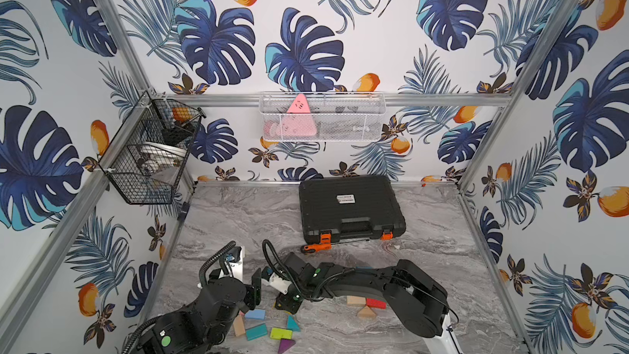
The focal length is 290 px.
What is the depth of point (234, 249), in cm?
57.1
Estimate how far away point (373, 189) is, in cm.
112.6
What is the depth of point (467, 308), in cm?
90.0
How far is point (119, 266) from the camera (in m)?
0.824
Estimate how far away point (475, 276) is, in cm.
97.3
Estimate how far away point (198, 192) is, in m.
1.228
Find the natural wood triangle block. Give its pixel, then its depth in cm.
(364, 313), 88.1 cm
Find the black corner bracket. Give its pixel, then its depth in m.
(186, 205), 1.163 m
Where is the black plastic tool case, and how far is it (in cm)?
(336, 207), 108.5 cm
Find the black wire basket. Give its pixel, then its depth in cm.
(143, 163), 85.2 cm
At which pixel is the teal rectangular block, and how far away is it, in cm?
(257, 331), 84.7 cm
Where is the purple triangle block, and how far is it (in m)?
(285, 344), 0.816 m
